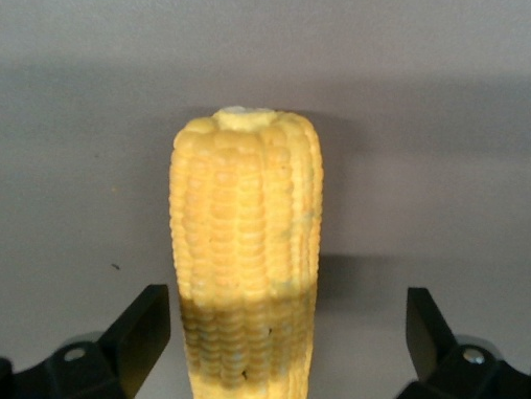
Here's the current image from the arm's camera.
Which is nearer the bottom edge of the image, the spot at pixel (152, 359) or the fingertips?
the spot at pixel (152, 359)
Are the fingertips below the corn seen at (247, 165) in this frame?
yes
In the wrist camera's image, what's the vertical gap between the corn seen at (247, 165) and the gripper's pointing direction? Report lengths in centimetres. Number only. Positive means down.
-6.1
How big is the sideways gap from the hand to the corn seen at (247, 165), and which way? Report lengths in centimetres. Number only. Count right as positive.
-0.9
